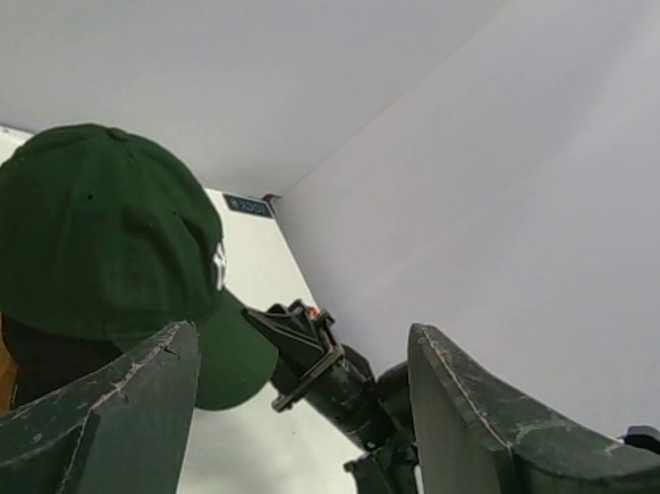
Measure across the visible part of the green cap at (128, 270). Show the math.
Physical size: about 15.0 cm
Opposite edges: (95, 340), (180, 161)
Size in pixels = sqrt((180 - 95)^2 + (340 - 161)^2) = 198 px
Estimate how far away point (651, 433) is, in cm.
53.8
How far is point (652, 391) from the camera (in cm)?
77.7
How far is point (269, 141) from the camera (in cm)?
97.0
